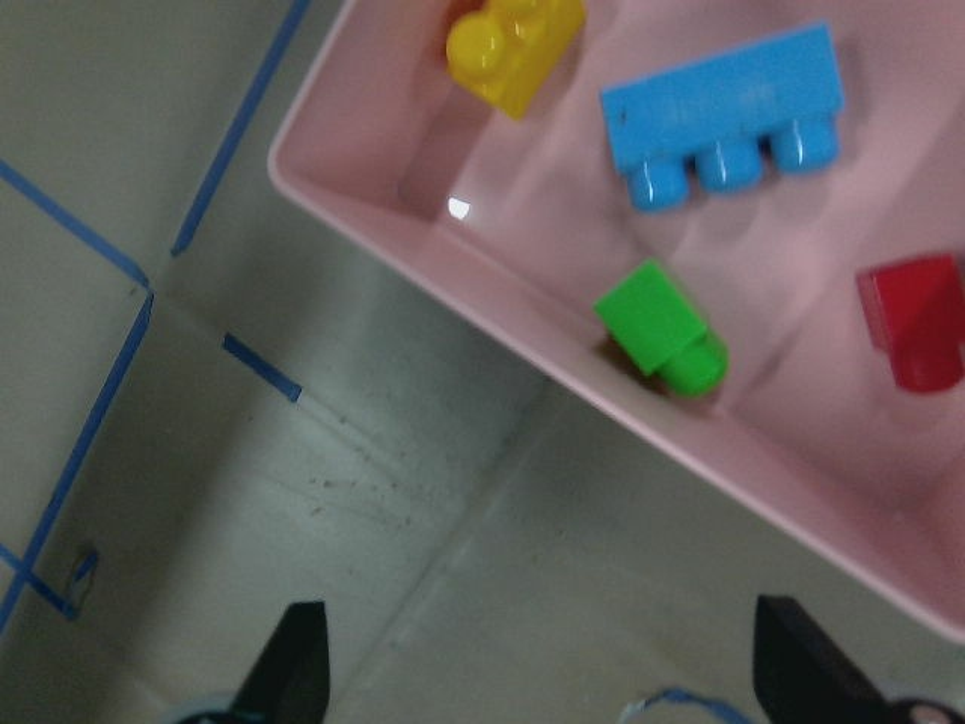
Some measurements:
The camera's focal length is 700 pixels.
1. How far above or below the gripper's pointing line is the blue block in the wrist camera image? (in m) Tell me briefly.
0.147 m up.
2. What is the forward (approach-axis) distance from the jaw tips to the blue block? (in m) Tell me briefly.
Roughly 0.155 m ahead of the tips.
